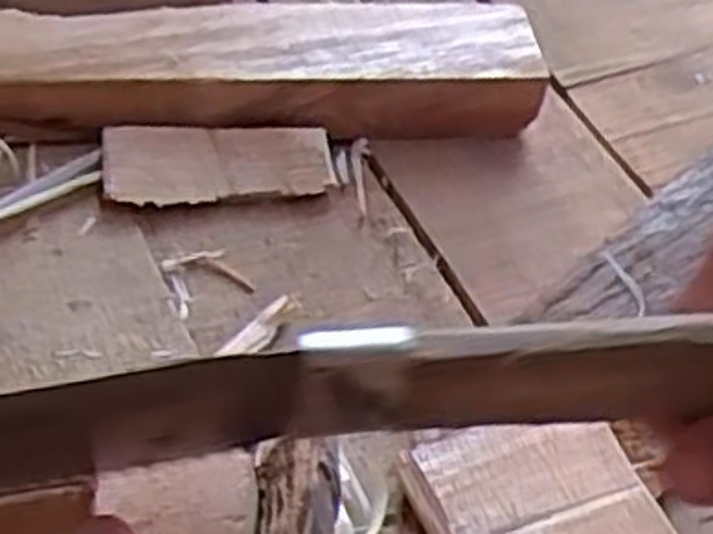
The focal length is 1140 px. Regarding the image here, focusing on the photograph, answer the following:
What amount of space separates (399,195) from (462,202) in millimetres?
23

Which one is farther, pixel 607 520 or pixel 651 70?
pixel 651 70

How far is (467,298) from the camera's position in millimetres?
381

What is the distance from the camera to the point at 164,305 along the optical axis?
1.212 ft

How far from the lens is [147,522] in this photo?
0.732 feet

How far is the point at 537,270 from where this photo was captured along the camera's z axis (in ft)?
1.281

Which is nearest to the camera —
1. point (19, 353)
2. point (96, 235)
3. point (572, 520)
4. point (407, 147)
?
point (572, 520)

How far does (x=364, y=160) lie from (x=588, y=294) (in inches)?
4.05

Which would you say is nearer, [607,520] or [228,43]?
[607,520]

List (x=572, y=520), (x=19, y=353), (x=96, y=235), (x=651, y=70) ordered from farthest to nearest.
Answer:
(x=651, y=70)
(x=96, y=235)
(x=19, y=353)
(x=572, y=520)

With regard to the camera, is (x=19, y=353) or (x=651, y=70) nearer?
(x=19, y=353)

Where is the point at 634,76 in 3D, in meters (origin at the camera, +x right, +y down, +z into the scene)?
(0.116, -0.079, 0.473)

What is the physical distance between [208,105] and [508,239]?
0.117 m

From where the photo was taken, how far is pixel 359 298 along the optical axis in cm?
37.7

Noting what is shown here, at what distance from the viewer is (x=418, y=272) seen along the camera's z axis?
38.9cm

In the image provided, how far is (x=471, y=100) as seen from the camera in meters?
0.423

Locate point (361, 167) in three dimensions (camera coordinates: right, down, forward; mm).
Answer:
(2, -36, 420)

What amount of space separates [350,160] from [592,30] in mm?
139

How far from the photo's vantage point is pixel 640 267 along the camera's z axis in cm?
37.8

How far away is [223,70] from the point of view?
407 mm

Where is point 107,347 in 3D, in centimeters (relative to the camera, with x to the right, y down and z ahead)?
(-7.7, 2.5, 35.5)

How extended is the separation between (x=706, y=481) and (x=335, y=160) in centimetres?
23.0
